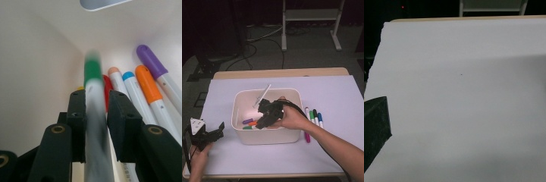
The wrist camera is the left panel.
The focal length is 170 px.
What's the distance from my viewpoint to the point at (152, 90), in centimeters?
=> About 18.7 cm from the camera.
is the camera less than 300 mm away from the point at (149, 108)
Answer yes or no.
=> Yes.
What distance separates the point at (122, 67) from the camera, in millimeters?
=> Close to 212 mm.
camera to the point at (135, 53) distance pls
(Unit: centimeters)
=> Approximately 21.1 cm.
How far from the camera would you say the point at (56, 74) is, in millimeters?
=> Approximately 154 mm.
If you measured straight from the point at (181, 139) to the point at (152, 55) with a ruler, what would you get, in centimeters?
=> My estimate is 9.6 cm.
